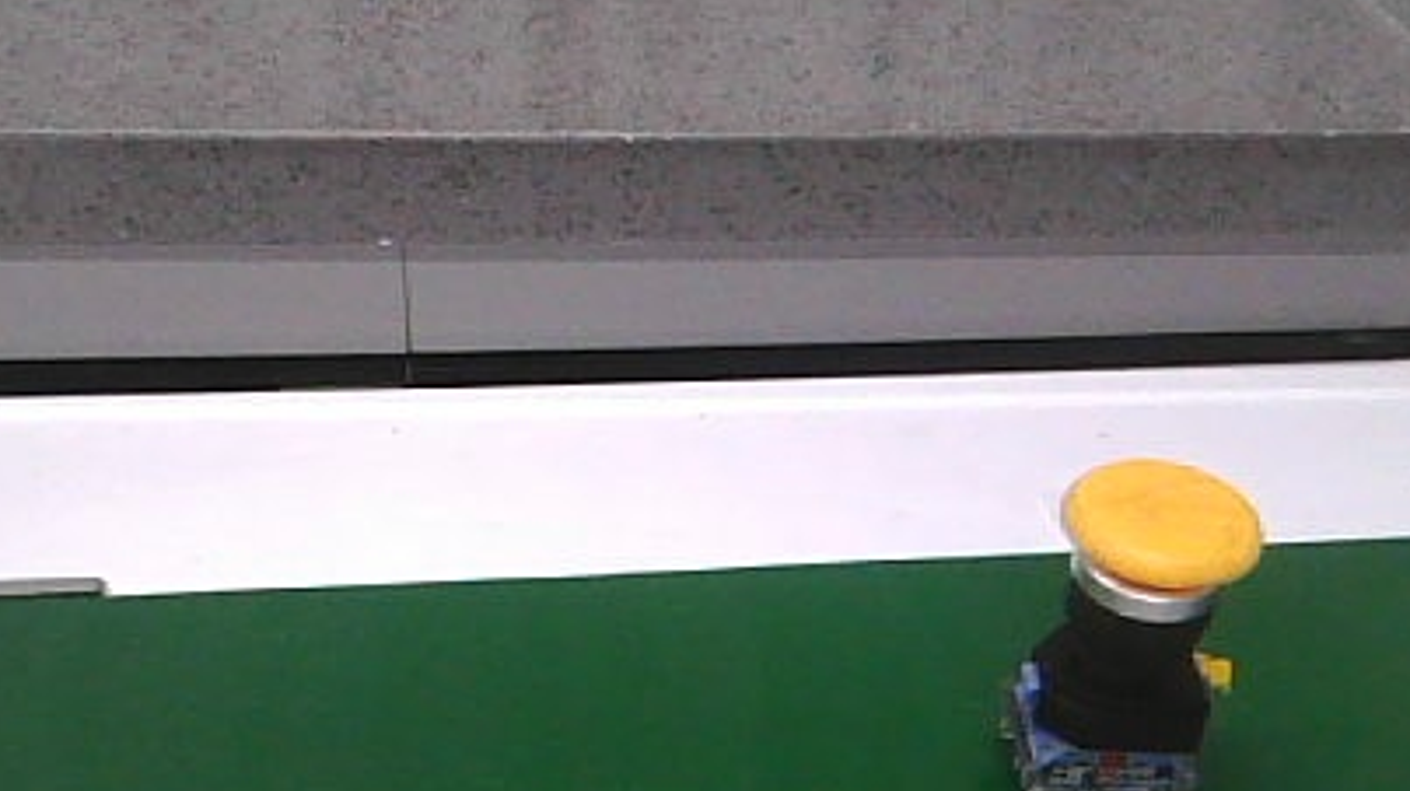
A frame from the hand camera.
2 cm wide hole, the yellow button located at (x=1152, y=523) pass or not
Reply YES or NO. NO
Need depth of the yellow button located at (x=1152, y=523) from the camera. About 33.0 cm
